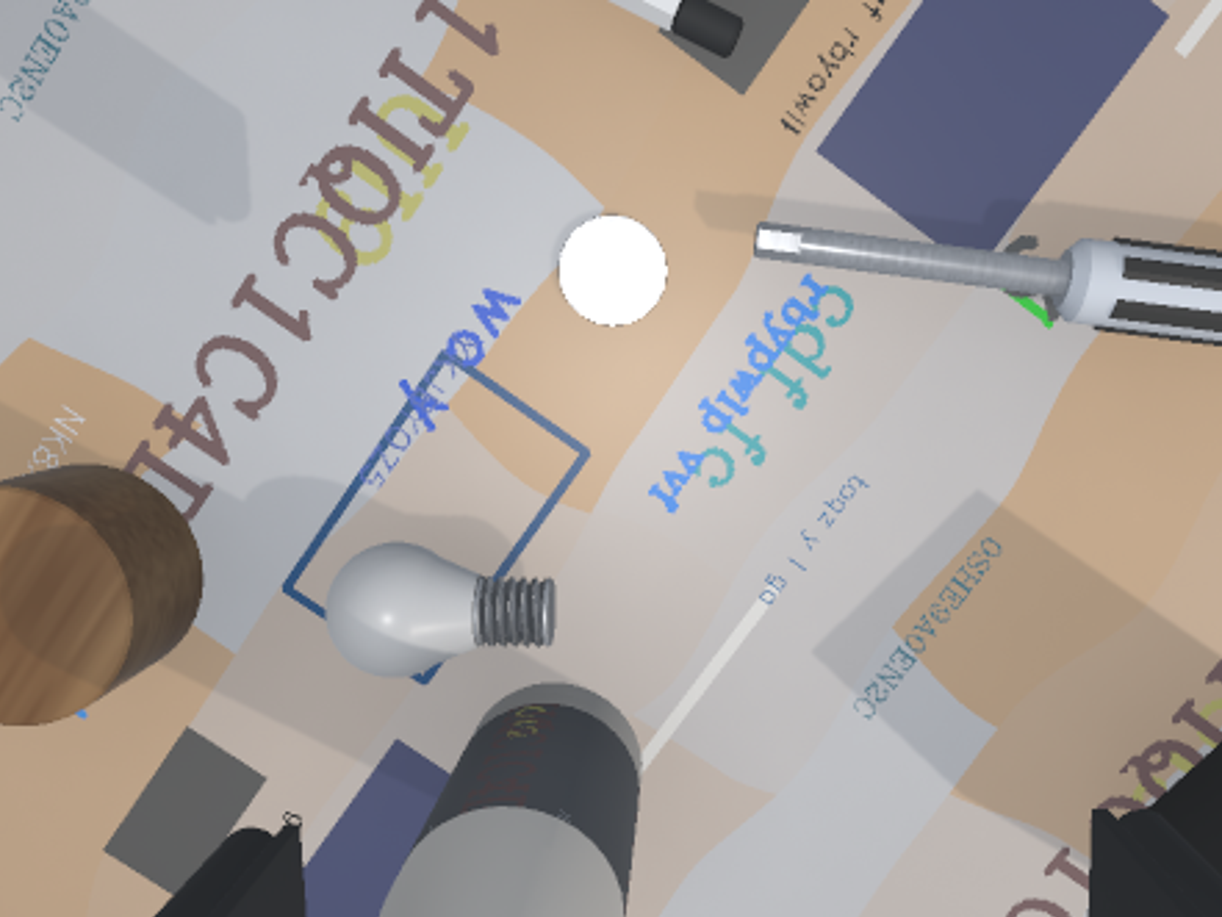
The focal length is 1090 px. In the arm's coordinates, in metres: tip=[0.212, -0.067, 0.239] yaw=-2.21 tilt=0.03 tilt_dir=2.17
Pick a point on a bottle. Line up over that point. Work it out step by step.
Bottle: pixel (522, 857)
Where the gripper would land: (697, 599)
Offset right in the picture ≈ -0.031 m
Offset up in the picture ≈ -0.023 m
Picture right, in the arm's axes = (cos(yaw), sin(yaw)) = (cos(-2.21), sin(-2.21)) = (-0.597, -0.803)
Picture up, in the arm's axes = (-sin(yaw), cos(yaw)) = (0.803, -0.597)
Move = offset right * picture right + offset up * picture up = -0.031 * (-0.597, -0.803) + (-0.023) * (0.803, -0.597) = (0.000, 0.039) m
Target = tip + move = (0.212, -0.067) + (0.000, 0.039) = (0.212, -0.028) m
Distance to move = sqrt(0.000^2 + 0.039^2) = 0.039 m
Lined up to begin with (within 0.02 m)? 0.039 >= 0.02, so no
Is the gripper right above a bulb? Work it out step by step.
Bulb: pixel (428, 610)
Where the gripper would land: (697, 599)
Offset right in the picture ≈ -0.061 m
Offset up in the picture ≈ 0.006 m
Picture right, in the arm's axes = (cos(yaw), sin(yaw)) = (cos(-2.21), sin(-2.21)) = (-0.597, -0.803)
Picture up, in the arm's axes = (-sin(yaw), cos(yaw)) = (0.803, -0.597)
Move = offset right * picture right + offset up * picture up = -0.061 * (-0.597, -0.803) + 0.006 * (0.803, -0.597) = (0.041, 0.045) m
Target = tip + move = (0.212, -0.067) + (0.041, 0.045) = (0.253, -0.022) m
Distance to move = sqrt(0.041^2 + 0.045^2) = 0.061 m
Lined up (within 0.02 m)? 0.061 >= 0.02, so no
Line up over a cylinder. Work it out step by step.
Cylinder: pixel (42, 591)
Where the gripper would land: (697, 599)
Offset right in the picture ≈ -0.142 m
Offset up in the picture ≈ 0.014 m
Picture right, in the arm's axes = (cos(yaw), sin(yaw)) = (cos(-2.21), sin(-2.21)) = (-0.597, -0.803)
Picture up, in the arm's axes = (-sin(yaw), cos(yaw)) = (0.803, -0.597)
Move = offset right * picture right + offset up * picture up = -0.142 * (-0.597, -0.803) + 0.014 * (0.803, -0.597) = (0.096, 0.106) m
Target = tip + move = (0.212, -0.067) + (0.096, 0.106) = (0.308, 0.039) m
Distance to move = sqrt(0.096^2 + 0.106^2) = 0.143 m
Lined up to begin with (within 0.02 m)? 0.143 >= 0.02, so no
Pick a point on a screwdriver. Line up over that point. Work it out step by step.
Screwdriver: pixel (1093, 281)
Where the gripper would land: (697, 599)
Offset right in the picture ≈ 0.088 m
Offset up in the picture ≈ 0.076 m
Picture right, in the arm's axes = (cos(yaw), sin(yaw)) = (cos(-2.21), sin(-2.21)) = (-0.597, -0.803)
Picture up, in the arm's axes = (-sin(yaw), cos(yaw)) = (0.803, -0.597)
Move = offset right * picture right + offset up * picture up = 0.088 * (-0.597, -0.803) + 0.076 * (0.803, -0.597) = (0.008, -0.116) m
Target = tip + move = (0.212, -0.067) + (0.008, -0.116) = (0.220, -0.183) m
Distance to move = sqrt(0.008^2 + (-0.116)^2) = 0.116 m
Lined up to begin with (within 0.02 m)? 0.116 >= 0.02, so no
